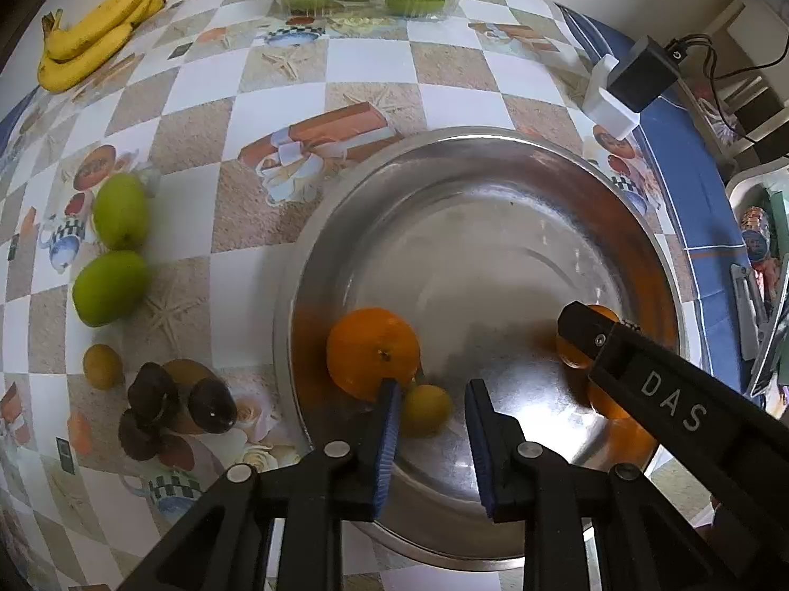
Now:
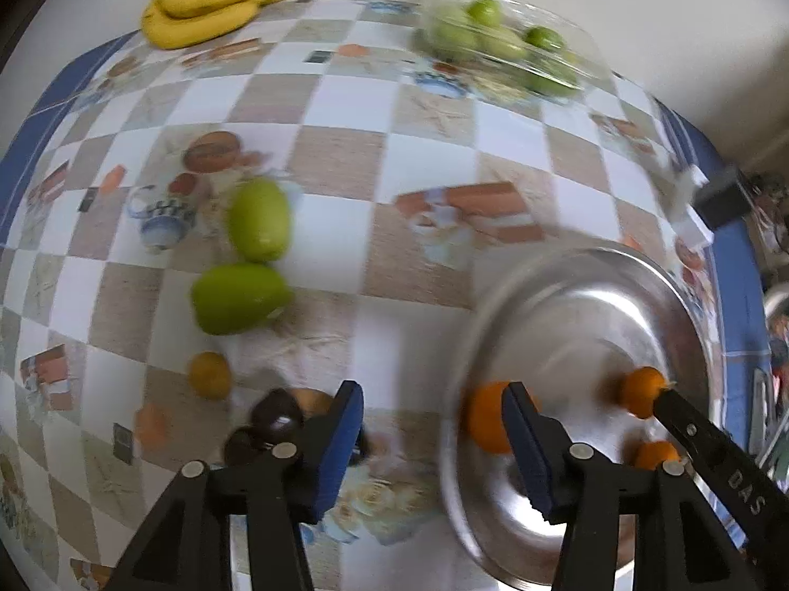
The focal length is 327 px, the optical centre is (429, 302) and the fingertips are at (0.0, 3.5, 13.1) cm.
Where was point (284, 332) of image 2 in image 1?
[154, 308]
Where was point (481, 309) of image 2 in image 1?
[307, 232]
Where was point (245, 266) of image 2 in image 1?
[107, 255]
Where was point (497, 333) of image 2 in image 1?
[348, 255]
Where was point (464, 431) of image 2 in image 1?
[320, 374]
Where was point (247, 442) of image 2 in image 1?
[135, 424]
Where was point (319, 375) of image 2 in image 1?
[186, 344]
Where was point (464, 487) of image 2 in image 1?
[321, 435]
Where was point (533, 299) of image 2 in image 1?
[391, 210]
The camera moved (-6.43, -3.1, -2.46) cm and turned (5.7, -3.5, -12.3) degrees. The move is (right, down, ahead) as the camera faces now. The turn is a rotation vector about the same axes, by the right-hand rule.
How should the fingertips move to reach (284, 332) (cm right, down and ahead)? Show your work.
Match in image 1: (154, 308)
Lens distortion: too large to triangulate
Depth ≈ 17.0 cm
Right of the camera ≈ -8.1 cm
Down from the camera ≈ 1.7 cm
From the fingertips = (right, down, depth) - fingertips = (-8.1, 1.7, 17.0) - (0.0, 3.5, 13.1) = (-8.1, -1.8, 3.9) cm
Between the fingers? no
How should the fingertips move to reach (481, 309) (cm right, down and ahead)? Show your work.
Match in image 1: (307, 232)
Lens distortion: small
Corrected for the turn = (307, 232) rotated by (-5.7, 3.5, 12.3) degrees = (345, 245)
Shift in x = 345 - 481 = -136 px
Pixels from centre = 345 - 429 = -84 px
Depth = (focal length × move right - pixels from centre × move ahead) / shift = (327 × (-6.43) - (-84) × (-2.46)) / (-136) = (-2102.61 - 206.64) / (-136) = -2309.25 / (-136) = 17.0 cm
Right of the camera = (x - centre x) × depth / focal length = (481 - 429) × 17.0 / 327 = 2.7 cm
Down from the camera = (y - centre y) × depth / focal length = (309 - 302) × 17.0 / 327 = 0.4 cm
From the fingertips = (right, down, depth) - fingertips = (2.7, 0.4, 17.0) - (0.0, 3.5, 13.1) = (2.7, -3.1, 3.9) cm
Between the fingers? no
